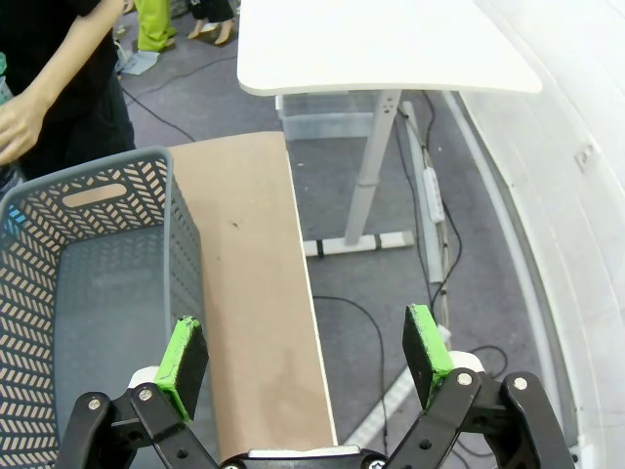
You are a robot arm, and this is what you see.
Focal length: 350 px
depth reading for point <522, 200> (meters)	1.138
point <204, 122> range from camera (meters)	1.432
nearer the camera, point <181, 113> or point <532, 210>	point <532, 210>
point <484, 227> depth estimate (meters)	1.258
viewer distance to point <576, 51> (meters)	0.742
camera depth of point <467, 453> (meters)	0.884
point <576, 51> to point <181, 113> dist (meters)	1.561
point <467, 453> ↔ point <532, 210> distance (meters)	0.841
